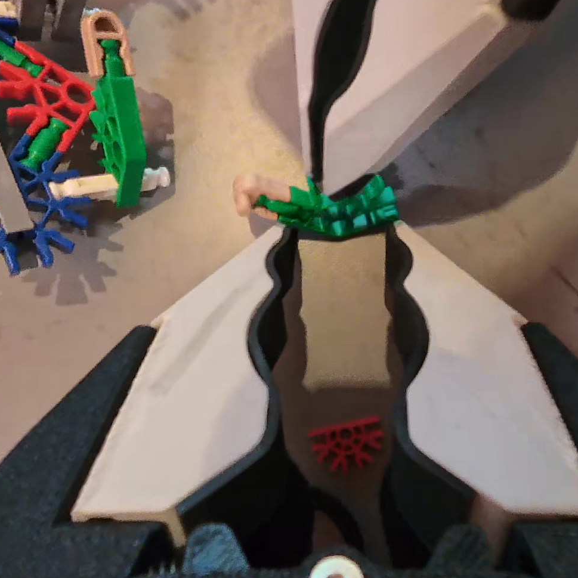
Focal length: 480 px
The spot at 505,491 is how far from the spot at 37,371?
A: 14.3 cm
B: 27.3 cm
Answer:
A
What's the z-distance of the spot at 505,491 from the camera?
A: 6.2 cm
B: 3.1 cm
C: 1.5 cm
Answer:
A
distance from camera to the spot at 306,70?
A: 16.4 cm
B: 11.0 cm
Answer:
B
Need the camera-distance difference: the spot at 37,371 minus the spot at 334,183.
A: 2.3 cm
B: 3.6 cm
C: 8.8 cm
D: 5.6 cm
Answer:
B
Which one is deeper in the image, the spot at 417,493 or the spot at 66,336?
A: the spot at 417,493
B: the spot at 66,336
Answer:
B
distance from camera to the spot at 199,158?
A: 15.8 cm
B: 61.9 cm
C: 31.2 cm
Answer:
A
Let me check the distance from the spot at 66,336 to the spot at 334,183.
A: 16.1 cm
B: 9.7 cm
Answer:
B
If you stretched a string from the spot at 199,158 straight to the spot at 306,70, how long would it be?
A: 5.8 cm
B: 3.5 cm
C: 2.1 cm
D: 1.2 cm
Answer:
A
